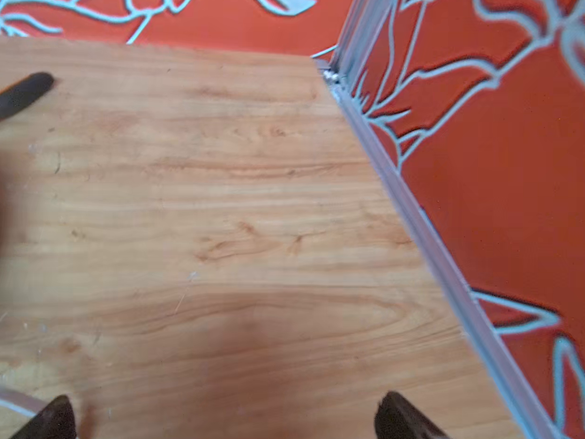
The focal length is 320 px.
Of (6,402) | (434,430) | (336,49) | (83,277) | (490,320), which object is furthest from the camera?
(336,49)

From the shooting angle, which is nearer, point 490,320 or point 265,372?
point 265,372

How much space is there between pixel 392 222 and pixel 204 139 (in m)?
0.187

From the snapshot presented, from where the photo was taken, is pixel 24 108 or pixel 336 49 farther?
pixel 336 49

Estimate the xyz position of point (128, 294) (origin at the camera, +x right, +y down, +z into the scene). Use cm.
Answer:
(-10.7, 4.5, 18.6)

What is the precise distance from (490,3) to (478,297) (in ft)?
0.777

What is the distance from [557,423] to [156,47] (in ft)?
1.652

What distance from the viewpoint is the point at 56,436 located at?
0.239ft

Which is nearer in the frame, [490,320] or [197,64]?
[490,320]

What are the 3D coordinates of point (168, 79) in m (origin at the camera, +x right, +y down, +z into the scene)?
(-0.140, -0.145, 0.335)

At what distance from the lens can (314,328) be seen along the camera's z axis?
0.217 m

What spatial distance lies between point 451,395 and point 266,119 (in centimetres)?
27.1

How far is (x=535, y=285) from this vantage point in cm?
28.7

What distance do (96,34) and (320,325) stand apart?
42.0 centimetres

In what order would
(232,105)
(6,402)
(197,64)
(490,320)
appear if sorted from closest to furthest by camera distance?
(6,402) → (490,320) → (232,105) → (197,64)

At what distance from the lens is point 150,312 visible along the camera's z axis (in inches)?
7.28

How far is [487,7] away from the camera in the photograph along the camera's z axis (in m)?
0.315

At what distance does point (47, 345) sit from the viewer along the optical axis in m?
0.153

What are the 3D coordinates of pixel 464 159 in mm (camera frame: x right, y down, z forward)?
(155, -52, 337)

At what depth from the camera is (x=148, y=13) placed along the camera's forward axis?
0.382 m

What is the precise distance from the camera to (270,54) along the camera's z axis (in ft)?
1.422

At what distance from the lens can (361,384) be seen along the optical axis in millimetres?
205

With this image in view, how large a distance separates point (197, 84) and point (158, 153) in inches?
4.64
